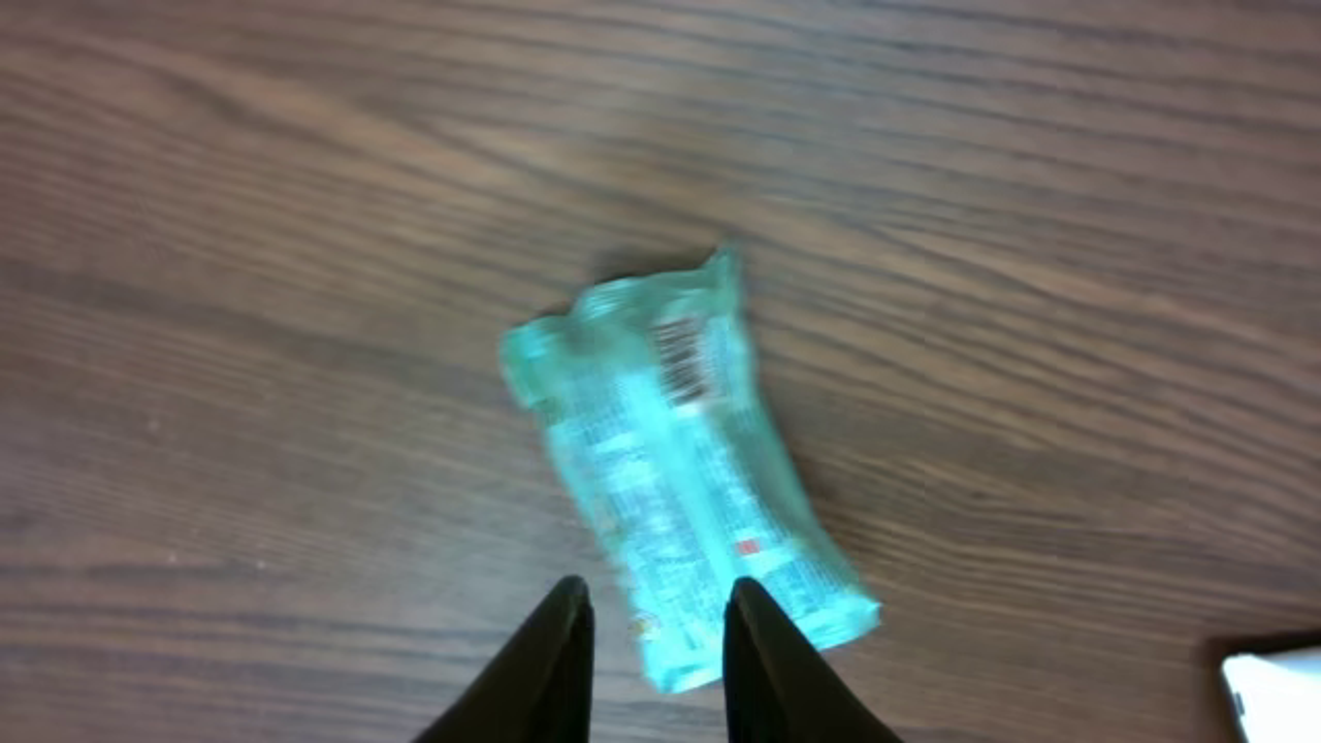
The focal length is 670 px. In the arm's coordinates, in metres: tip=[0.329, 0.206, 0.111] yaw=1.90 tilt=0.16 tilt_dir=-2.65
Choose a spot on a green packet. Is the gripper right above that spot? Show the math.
Green packet: pixel (630, 370)
Going straight down, the gripper lands at: (664, 408)
Gap right in the image: about -0.009 m
Gap up in the image: about 0.010 m
Image right, in the arm's axes = (cos(yaw), sin(yaw)) = (cos(1.90), sin(1.90)) = (-0.323, 0.946)
Image up, in the arm's axes = (-sin(yaw), cos(yaw)) = (-0.946, -0.323)
Move = gap right * image right + gap up * image up = -0.009 * (-0.323, 0.946) + 0.010 * (-0.946, -0.323) = (-0.007, -0.012) m
New position = tip + move = (0.329, 0.206) + (-0.007, -0.012) = (0.322, 0.194) m
Length of the move = sqrt((-0.007)^2 + (-0.012)^2) = 0.014 m
Lined up (within 0.02 m)? 0.014 < 0.02, so yes
